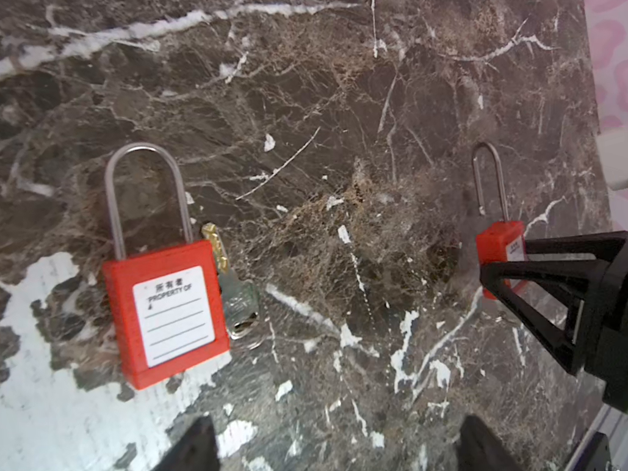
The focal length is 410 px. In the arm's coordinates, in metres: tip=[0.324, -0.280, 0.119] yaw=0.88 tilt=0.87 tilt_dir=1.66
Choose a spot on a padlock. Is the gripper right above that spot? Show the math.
Padlock: at (161, 285)
Where the gripper would land: (182, 364)
Error right in the picture ≈ -0.009 m
Error up in the picture ≈ 0.029 m
Picture right, in the arm's axes = (cos(yaw), sin(yaw)) = (cos(0.88), sin(0.88)) = (0.637, 0.771)
Picture up, in the arm's axes = (-sin(yaw), cos(yaw)) = (-0.771, 0.637)
Move = error right * picture right + error up * picture up = -0.009 * (0.637, 0.771) + 0.029 * (-0.771, 0.637) = (-0.028, 0.012) m
Target = tip + move = (0.324, -0.280) + (-0.028, 0.012) = (0.296, -0.268) m
Length of the move = sqrt((-0.028)^2 + 0.012^2) = 0.030 m
Lined up (within 0.02 m)? 0.030 >= 0.02, so no
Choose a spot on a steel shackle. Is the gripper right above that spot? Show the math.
Steel shackle: at (140, 145)
Where the gripper would land: (182, 364)
Error right in the picture ≈ -0.016 m
Error up in the picture ≈ 0.080 m
Picture right, in the arm's axes = (cos(yaw), sin(yaw)) = (cos(0.88), sin(0.88)) = (0.637, 0.771)
Picture up, in the arm's axes = (-sin(yaw), cos(yaw)) = (-0.771, 0.637)
Move = error right * picture right + error up * picture up = -0.016 * (0.637, 0.771) + 0.080 * (-0.771, 0.637) = (-0.072, 0.039) m
Target = tip + move = (0.324, -0.280) + (-0.072, 0.039) = (0.252, -0.241) m
Length of the move = sqrt((-0.072)^2 + 0.039^2) = 0.082 m
Lined up (within 0.02 m)? 0.082 >= 0.02, so no
